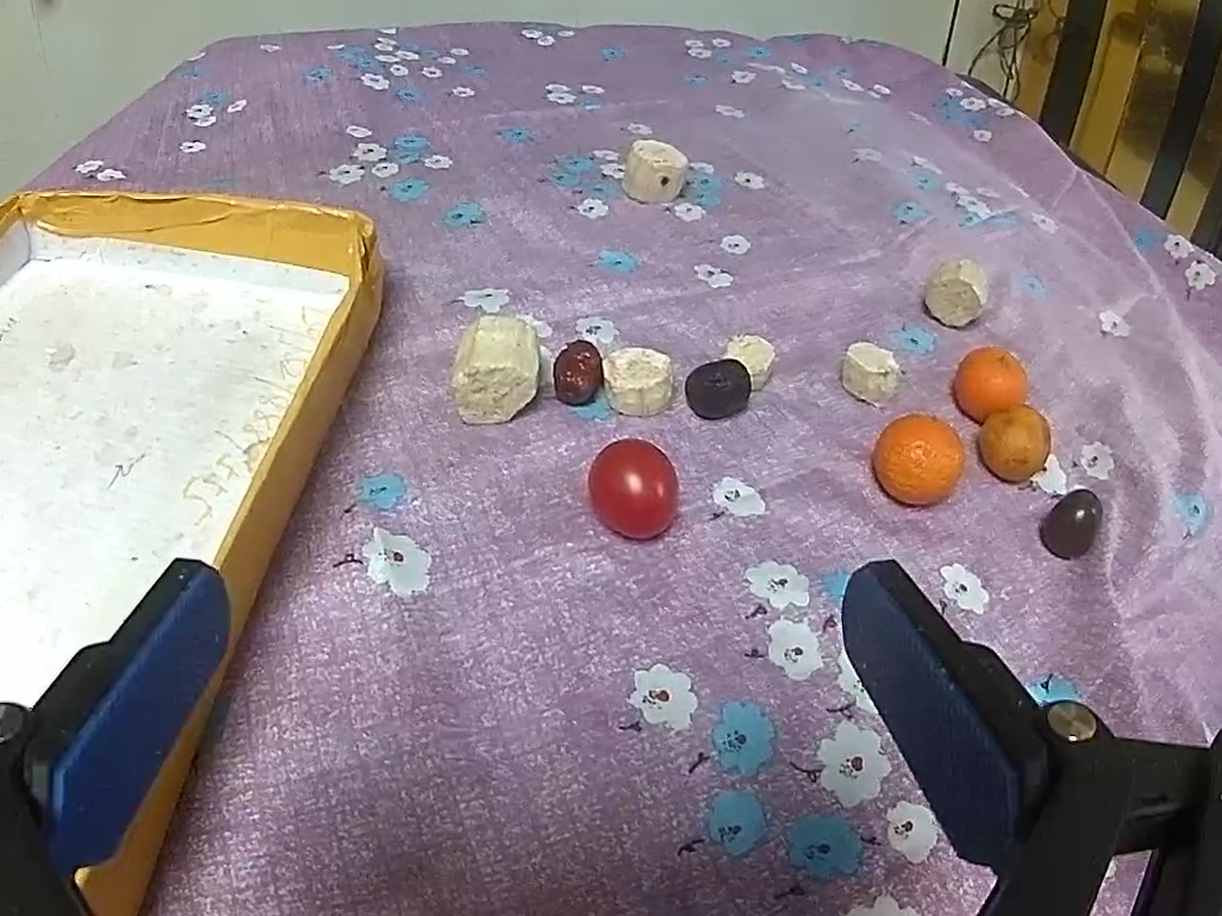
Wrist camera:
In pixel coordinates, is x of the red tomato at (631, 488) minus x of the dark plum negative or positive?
Negative

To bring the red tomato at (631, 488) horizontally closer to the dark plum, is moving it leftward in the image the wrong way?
Yes

